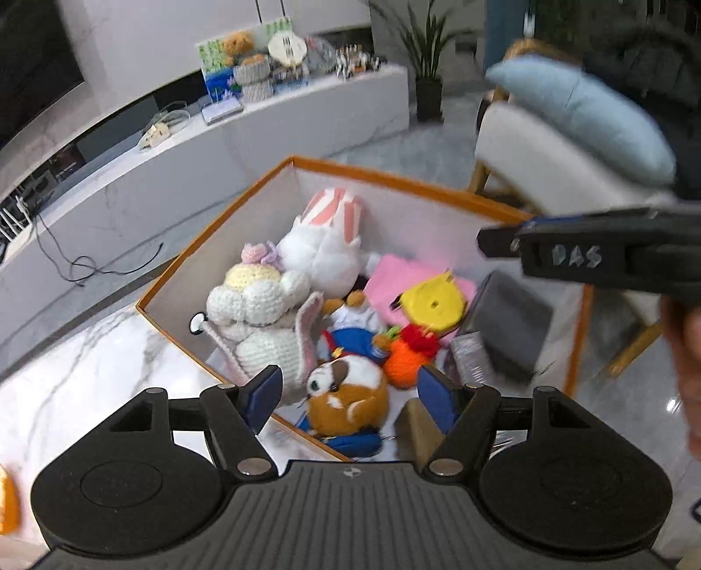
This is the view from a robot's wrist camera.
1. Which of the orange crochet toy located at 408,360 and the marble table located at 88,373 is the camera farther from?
marble table
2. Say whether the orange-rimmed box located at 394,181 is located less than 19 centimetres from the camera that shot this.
No.
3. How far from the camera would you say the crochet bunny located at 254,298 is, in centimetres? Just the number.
24.0
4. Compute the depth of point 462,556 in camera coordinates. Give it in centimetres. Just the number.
3.8
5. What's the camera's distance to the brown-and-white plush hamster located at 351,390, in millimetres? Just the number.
225
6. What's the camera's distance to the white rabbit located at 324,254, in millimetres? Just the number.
289
